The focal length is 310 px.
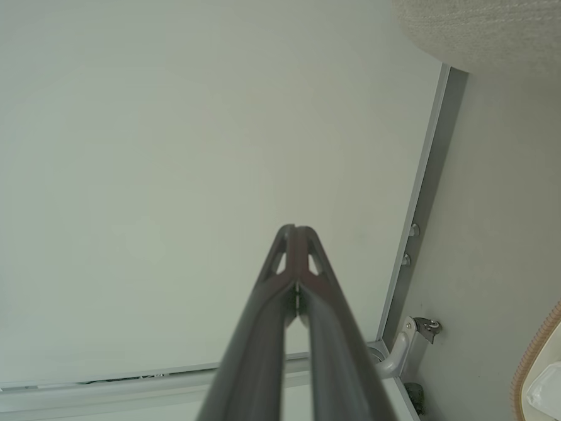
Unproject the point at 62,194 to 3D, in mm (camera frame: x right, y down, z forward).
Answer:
(-425, -31, 601)

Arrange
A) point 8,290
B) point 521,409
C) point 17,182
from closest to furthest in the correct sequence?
point 521,409, point 17,182, point 8,290

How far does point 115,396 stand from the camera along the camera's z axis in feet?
2.51

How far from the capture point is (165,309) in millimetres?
767

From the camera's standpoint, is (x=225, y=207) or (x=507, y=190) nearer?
(x=507, y=190)

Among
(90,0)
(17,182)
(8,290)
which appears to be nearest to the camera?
(90,0)

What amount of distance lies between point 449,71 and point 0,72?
2.556 ft

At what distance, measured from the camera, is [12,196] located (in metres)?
0.59

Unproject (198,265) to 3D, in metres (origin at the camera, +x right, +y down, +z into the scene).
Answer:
(-0.190, 0.129, 0.724)

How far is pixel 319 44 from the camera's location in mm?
529

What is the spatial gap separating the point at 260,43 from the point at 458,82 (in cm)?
38.7

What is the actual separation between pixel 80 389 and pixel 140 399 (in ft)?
0.50

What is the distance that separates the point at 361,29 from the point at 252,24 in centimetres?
18.5

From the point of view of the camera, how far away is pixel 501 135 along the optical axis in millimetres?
526

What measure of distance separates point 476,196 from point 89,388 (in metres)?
1.00

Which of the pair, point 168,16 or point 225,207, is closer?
point 168,16

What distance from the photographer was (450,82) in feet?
1.89

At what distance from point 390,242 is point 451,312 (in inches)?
7.96

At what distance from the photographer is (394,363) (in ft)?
2.56

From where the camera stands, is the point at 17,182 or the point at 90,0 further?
the point at 17,182

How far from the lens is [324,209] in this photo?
0.69m

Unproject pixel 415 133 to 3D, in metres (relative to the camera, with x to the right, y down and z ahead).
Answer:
(0.272, -0.155, 0.616)

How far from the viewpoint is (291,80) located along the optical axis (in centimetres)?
55.4
